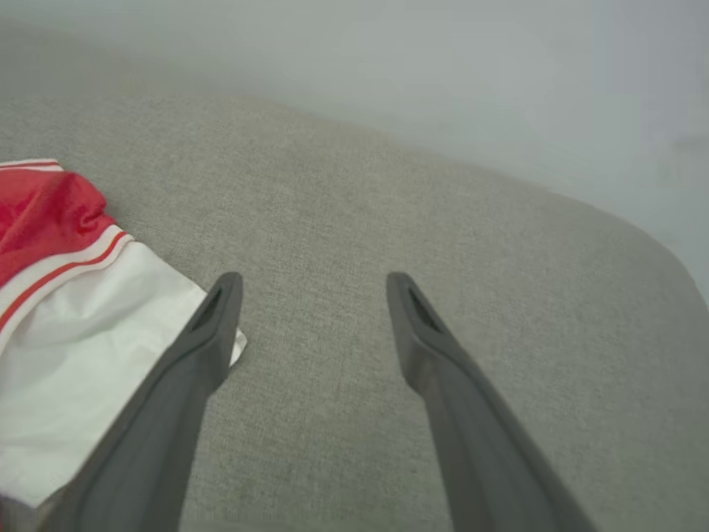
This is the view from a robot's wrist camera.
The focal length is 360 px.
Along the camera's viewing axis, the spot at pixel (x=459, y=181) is 34 centimetres out.
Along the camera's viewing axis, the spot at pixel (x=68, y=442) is 13 centimetres out.
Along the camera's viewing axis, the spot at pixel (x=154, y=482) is 5 centimetres out.
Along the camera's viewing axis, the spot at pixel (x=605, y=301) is 30 centimetres out.
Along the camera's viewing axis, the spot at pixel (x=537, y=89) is 45 centimetres out.
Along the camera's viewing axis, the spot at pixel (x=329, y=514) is 16 centimetres out.
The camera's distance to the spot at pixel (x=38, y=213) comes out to 16 centimetres.
